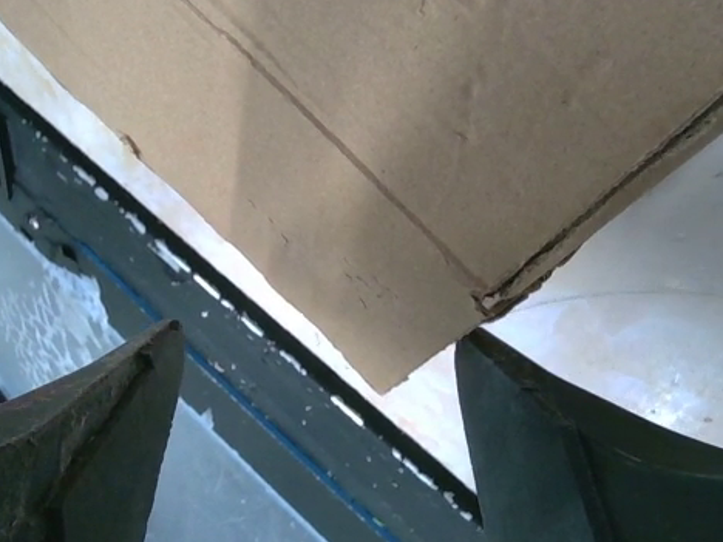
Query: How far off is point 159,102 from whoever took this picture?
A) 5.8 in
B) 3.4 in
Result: A) 5.8 in
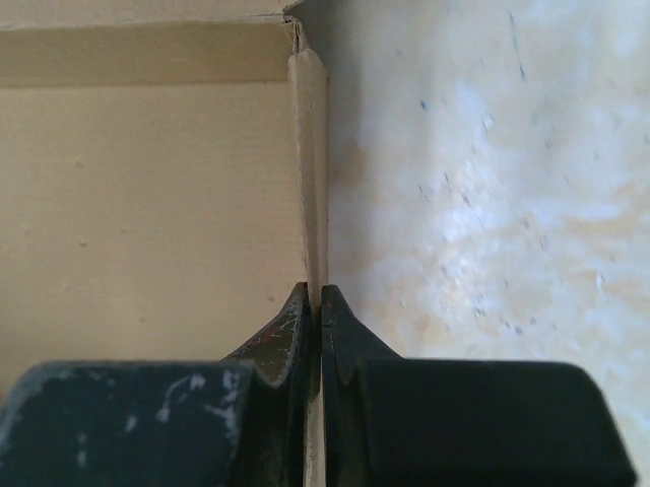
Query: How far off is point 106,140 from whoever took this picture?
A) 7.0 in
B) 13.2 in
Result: A) 7.0 in
